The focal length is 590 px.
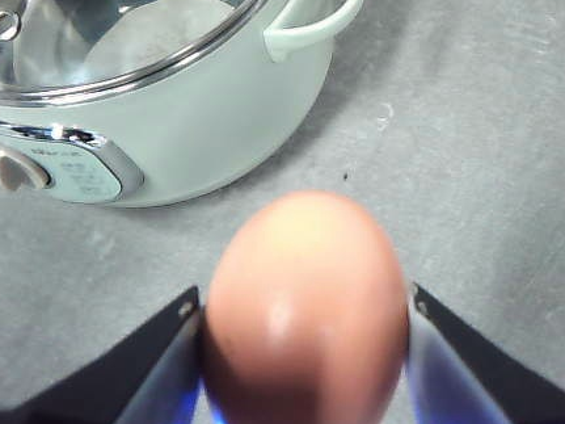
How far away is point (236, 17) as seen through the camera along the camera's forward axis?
0.907 ft

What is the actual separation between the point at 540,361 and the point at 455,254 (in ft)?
0.242

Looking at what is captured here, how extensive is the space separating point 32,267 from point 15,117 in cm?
14.0

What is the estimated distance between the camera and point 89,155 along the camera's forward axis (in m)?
0.302

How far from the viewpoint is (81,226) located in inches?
15.82

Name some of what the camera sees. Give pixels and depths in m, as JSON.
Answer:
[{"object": "reddish-brown egg", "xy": [307, 360], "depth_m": 0.103}, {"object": "pot", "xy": [202, 124], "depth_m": 0.309}]

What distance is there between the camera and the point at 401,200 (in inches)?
14.66

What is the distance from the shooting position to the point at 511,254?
0.347 metres

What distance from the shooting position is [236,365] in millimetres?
109

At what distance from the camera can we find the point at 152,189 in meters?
0.344

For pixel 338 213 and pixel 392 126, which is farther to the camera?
pixel 392 126

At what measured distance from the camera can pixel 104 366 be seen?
94 millimetres

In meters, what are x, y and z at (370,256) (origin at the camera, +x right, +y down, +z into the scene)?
(0.017, 0.009, 0.116)

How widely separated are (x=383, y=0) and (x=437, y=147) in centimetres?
13.2

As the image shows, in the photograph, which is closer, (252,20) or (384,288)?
(384,288)

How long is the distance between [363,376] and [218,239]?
0.282 m

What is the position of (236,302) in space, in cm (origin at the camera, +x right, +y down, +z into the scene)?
(-0.9, 1.7, 11.1)
